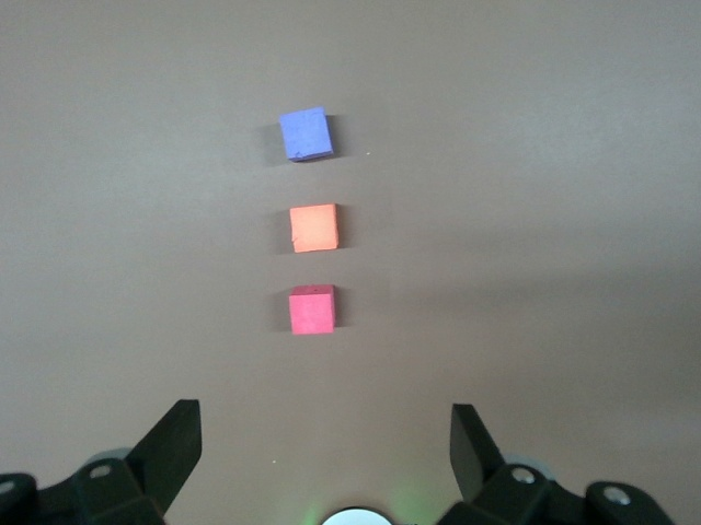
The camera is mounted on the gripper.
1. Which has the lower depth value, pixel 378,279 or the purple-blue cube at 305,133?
The purple-blue cube at 305,133 is closest.
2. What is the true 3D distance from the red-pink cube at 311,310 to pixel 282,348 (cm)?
I'd say 11.3 cm.
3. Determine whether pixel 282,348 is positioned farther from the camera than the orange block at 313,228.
Yes.
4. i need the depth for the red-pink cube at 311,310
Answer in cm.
Somewhere near 61.4 cm.
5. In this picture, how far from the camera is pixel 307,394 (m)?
0.698 m from the camera.
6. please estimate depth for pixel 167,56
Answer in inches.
Roughly 24.0 in from the viewpoint.
